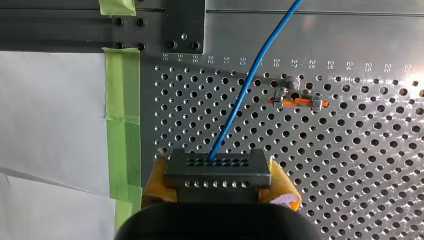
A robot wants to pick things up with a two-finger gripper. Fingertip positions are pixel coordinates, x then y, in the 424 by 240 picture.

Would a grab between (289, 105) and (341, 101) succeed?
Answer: No

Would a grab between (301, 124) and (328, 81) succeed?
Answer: Yes

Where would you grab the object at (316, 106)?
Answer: [[297, 119], [309, 72]]

